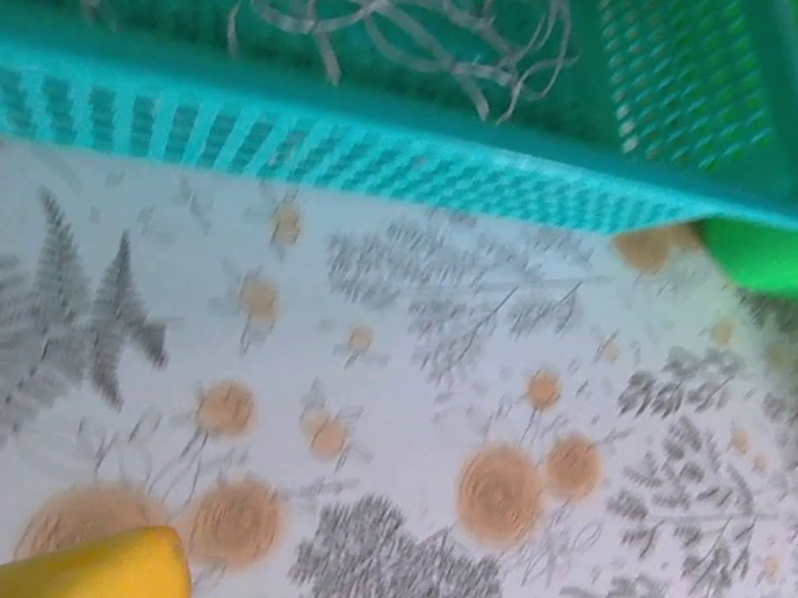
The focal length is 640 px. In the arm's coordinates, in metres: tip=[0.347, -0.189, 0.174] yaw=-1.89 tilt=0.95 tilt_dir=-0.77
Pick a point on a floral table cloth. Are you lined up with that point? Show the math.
Floral table cloth: pixel (470, 463)
Going straight down, the gripper lands at: (268, 566)
Offset right in the picture ≈ 0.079 m
Offset up in the picture ≈ 0.040 m
Picture right, in the arm's axes = (cos(yaw), sin(yaw)) = (cos(-1.89), sin(-1.89)) = (-0.314, -0.949)
Picture up, in the arm's axes = (-sin(yaw), cos(yaw)) = (0.949, -0.314)
Move = offset right × picture right + offset up × picture up = 0.079 × (-0.314, -0.949) + 0.040 × (0.949, -0.314) = (0.013, -0.088) m
New position = tip + move = (0.347, -0.189) + (0.013, -0.088) = (0.360, -0.277) m
Distance to move = √(0.013² + (-0.088)²) = 0.089 m
Lined up (within 0.02 m)? 0.089 ≥ 0.02, so no
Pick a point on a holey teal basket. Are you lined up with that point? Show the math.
Holey teal basket: pixel (679, 116)
Going straight down, the gripper lands at: (268, 566)
Offset right in the picture ≈ 0.170 m
Offset up in the picture ≈ 0.215 m
Picture right, in the arm's axes = (cos(yaw), sin(yaw)) = (cos(-1.89), sin(-1.89)) = (-0.314, -0.949)
Picture up, in the arm's axes = (-sin(yaw), cos(yaw)) = (0.949, -0.314)
Move = offset right × picture right + offset up × picture up = 0.170 × (-0.314, -0.949) + 0.215 × (0.949, -0.314) = (0.151, -0.229) m
New position = tip + move = (0.347, -0.189) + (0.151, -0.229) = (0.498, -0.418) m
Distance to move = √(0.151² + (-0.229)²) = 0.274 m
Lined up (within 0.02 m)? 0.274 ≥ 0.02, so no
